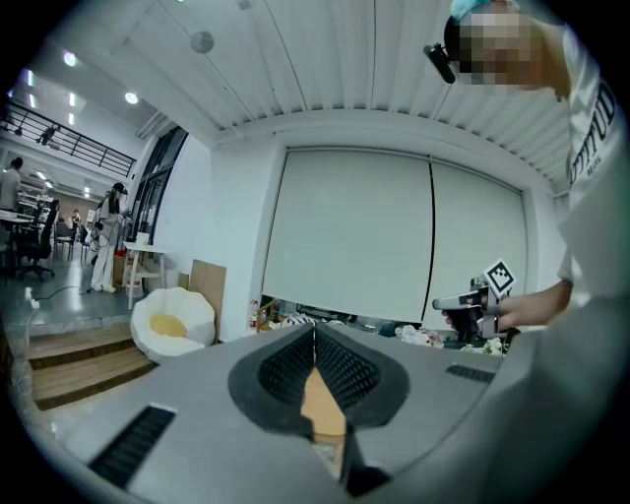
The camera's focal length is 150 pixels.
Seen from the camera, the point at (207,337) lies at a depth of 121.2cm.
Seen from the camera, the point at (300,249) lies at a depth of 159.0cm.
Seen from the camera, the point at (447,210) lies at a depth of 130.5cm.
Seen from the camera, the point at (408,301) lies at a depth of 133.2cm.
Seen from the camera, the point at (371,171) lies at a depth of 149.9cm.
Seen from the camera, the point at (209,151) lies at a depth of 182.9cm.
